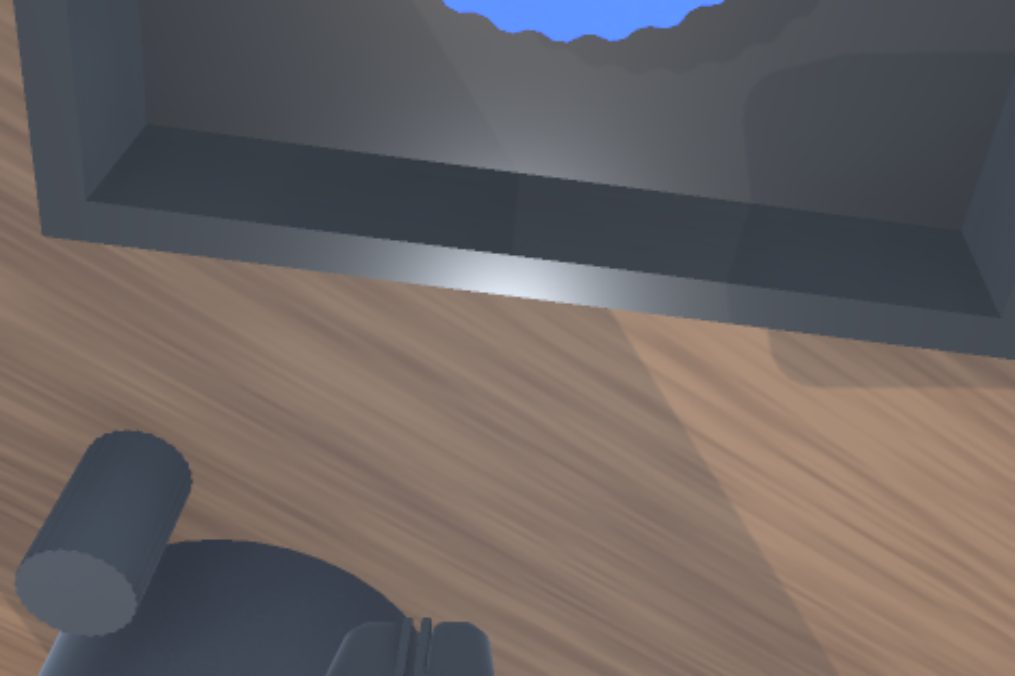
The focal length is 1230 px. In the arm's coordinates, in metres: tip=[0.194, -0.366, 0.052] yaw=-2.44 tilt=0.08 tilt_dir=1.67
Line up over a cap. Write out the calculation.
Cap: at (105, 534)
Spot straight below the gripper: (471, 365)
Gap right in the picture ~ -0.051 m
Gap up in the picture ~ -0.016 m
Picture right, in the arm's axes = (cos(yaw), sin(yaw)) = (cos(-2.44), sin(-2.44)) = (-0.764, -0.645)
Picture up, in the arm's axes = (-sin(yaw), cos(yaw)) = (0.645, -0.764)
Move = gap right * picture right + gap up * picture up = -0.051 * (-0.764, -0.645) + (-0.016) * (0.645, -0.764) = (0.029, 0.045) m
New position = tip + move = (0.194, -0.366) + (0.029, 0.045) = (0.223, -0.321) m
Length of the move = sqrt(0.029**2 + 0.045**2) = 0.054 m
Lined up before the move (within 0.02 m)? 0.054 >= 0.02, so no
